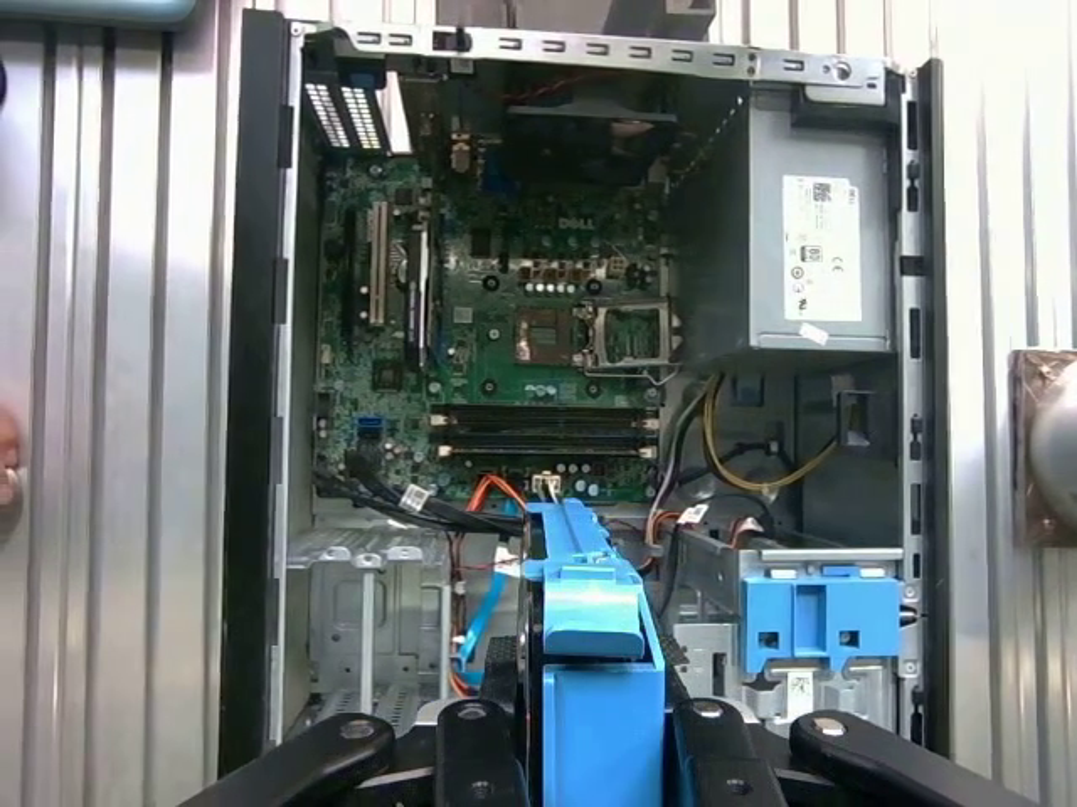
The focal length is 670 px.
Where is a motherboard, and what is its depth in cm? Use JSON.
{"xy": [495, 320], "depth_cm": 47.8}
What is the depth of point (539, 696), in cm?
11.9
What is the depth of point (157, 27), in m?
0.467
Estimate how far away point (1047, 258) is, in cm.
54.1
